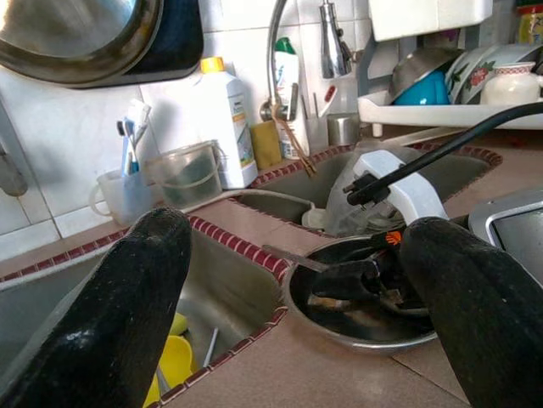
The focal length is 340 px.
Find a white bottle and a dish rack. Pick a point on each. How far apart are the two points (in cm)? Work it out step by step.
White bottle: pixel (219, 97), depth ≈ 57.3 cm
Dish rack: pixel (376, 112), depth ≈ 78.6 cm
Gap in the image plane ≈ 32.9 cm
Depth gap = 78.6 − 57.3 = 21.3 cm
Straight-line distance = √(gap in the image plane² + depth gap²) = √(32.9² + 21.3²) = 39.2 cm
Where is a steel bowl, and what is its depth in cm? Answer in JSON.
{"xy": [419, 64], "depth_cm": 78.0}
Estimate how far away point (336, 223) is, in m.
0.678
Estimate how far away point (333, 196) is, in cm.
72.3
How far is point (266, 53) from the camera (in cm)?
69.1
